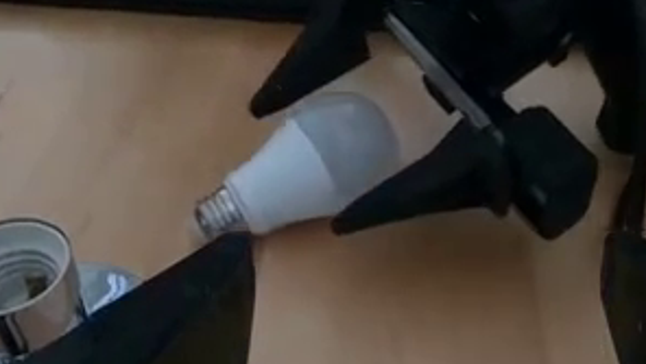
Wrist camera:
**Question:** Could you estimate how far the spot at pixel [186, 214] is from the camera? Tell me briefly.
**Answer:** 14.2 in.

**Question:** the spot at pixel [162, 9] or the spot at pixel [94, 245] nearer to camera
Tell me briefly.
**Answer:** The spot at pixel [94, 245] is closer to the camera.

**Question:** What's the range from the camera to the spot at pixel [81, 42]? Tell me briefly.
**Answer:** Somewhere near 18.3 in.

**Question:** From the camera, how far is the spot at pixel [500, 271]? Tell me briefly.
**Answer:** 13.2 in or so.

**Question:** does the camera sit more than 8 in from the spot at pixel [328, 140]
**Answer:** yep

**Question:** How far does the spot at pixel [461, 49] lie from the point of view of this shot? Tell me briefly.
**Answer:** 12.0 in or so.

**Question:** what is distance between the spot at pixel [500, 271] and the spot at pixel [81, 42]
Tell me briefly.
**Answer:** approx 12.0 in

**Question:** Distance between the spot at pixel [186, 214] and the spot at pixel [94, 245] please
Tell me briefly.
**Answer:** They're about 1.8 in apart.

